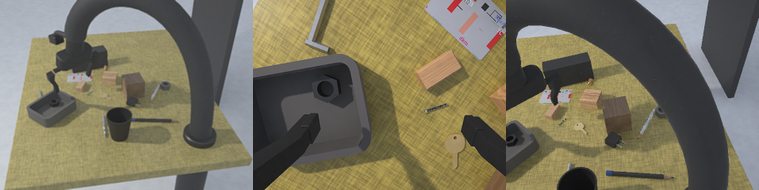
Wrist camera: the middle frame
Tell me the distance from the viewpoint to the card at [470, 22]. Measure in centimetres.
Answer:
The camera is 18.6 cm from the card at [470, 22].
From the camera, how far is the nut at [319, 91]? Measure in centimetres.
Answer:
Estimated at 18.0 cm.
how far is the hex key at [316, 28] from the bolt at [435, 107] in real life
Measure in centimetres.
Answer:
Around 15.5 cm, point to point.
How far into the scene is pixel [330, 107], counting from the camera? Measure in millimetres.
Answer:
It's roughly 191 mm from the lens.
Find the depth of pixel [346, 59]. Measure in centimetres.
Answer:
It's 15.5 cm away.
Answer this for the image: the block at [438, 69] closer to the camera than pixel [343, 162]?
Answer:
Yes.
